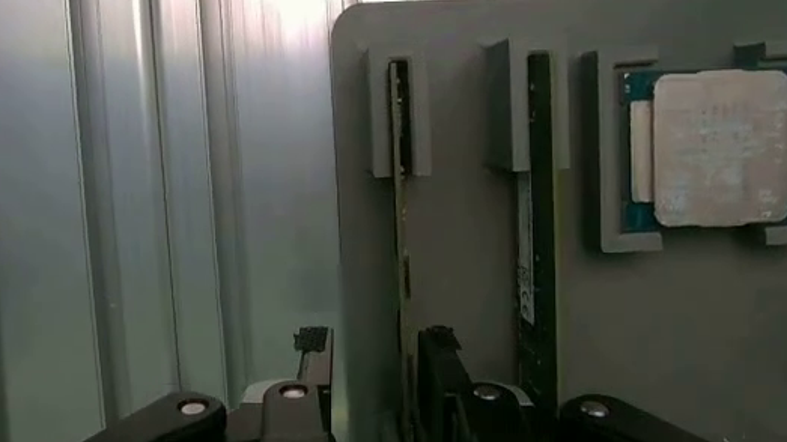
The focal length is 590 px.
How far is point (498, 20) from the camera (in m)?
0.175
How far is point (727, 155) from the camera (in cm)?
16.3
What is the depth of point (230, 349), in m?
0.183
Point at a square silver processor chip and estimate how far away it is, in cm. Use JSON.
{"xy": [721, 133], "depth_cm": 16.3}
